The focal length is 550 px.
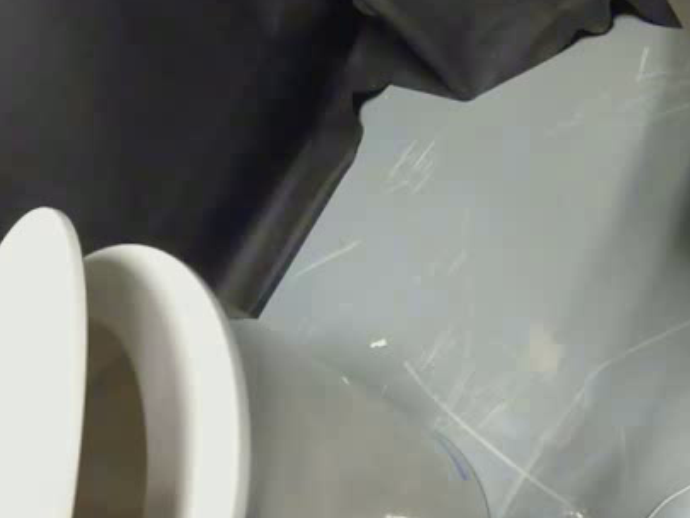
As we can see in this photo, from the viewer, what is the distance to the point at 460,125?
3.297 feet

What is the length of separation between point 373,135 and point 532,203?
465 millimetres

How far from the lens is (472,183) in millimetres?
927

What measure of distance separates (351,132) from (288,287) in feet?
1.356

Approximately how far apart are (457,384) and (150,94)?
0.667 m

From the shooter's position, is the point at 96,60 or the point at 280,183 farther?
the point at 280,183

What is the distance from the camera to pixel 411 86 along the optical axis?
1.095 m

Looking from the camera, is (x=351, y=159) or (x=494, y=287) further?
(x=351, y=159)

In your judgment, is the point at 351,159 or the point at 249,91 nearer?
the point at 249,91

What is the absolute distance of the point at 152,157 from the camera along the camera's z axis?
32.16 inches

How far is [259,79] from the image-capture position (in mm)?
964

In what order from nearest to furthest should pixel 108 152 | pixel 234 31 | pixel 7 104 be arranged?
pixel 7 104, pixel 108 152, pixel 234 31

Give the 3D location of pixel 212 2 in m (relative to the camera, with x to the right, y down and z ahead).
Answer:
(-0.168, -0.520, 0.847)

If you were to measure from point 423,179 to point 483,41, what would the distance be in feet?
1.137

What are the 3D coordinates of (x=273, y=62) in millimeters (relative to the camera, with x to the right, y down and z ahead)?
(-96, -429, 984)

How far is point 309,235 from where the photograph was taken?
1180mm

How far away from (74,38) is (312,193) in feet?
1.999

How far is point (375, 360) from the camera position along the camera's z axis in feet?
2.931

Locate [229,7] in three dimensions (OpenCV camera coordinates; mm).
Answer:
(-146, -520, 877)

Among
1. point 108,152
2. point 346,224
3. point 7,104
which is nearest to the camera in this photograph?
point 7,104

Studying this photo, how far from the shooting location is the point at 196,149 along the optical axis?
0.882m

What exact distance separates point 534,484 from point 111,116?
810 mm

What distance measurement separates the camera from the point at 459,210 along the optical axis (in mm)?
924
